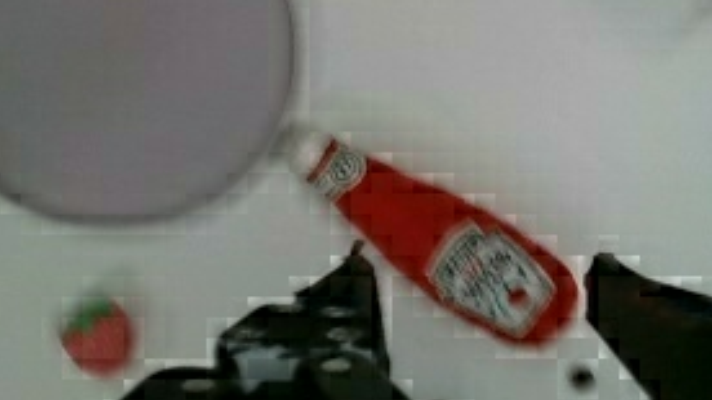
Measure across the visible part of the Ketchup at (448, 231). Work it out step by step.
Real size ≈ 6.0 cm
Opposite edges: (418, 285), (465, 202)
Size in the image = √((465 − 418)² + (285 − 202)²) = 95 px
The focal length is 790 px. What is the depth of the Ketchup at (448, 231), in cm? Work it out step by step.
Distance from the camera = focal length × real size ÷ size in the image = 790 × 6.0 ÷ 95 = 49.9 cm
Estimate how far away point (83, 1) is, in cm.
50.9
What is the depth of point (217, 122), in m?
0.521
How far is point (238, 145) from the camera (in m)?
0.523
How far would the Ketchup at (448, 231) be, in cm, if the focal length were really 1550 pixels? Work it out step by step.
Distance from the camera = focal length × real size ÷ size in the image = 1550 × 6.0 ÷ 95 = 97.9 cm
